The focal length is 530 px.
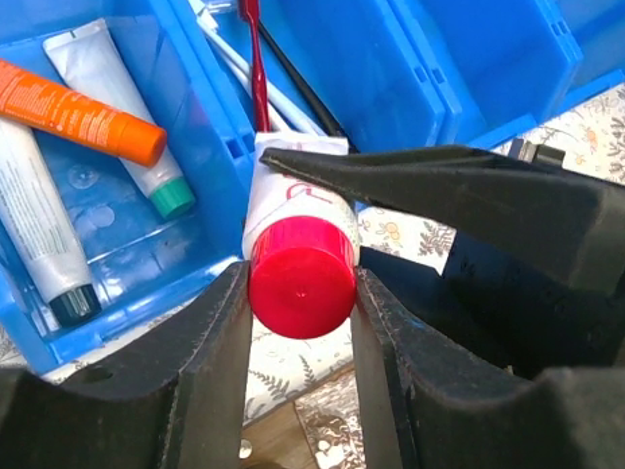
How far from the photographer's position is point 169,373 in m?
0.074

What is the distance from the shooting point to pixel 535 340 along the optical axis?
0.454 feet

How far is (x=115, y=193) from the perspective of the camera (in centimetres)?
38.0

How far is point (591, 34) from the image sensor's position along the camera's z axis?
0.557 m

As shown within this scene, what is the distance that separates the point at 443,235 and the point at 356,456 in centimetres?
45.0

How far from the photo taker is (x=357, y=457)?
0.180 feet

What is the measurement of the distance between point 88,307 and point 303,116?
0.223 m

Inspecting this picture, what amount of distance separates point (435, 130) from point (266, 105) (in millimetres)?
134

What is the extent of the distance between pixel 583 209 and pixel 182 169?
12.52 inches

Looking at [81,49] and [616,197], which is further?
[81,49]

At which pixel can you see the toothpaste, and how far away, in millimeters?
[297, 202], 143 millimeters

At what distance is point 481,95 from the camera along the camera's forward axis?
520 millimetres

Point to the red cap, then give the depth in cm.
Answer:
(302, 270), 12.6 cm

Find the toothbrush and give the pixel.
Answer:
(220,42)

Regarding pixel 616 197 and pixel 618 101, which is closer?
pixel 616 197

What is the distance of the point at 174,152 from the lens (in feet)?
1.253

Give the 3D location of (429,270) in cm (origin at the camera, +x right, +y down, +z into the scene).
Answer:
(4.4, 1.3, 20.0)

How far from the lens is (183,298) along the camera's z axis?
1.108 feet

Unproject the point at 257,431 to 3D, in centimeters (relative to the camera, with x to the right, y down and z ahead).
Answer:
(-0.8, 3.0, 8.1)

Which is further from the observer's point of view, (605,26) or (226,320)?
(605,26)
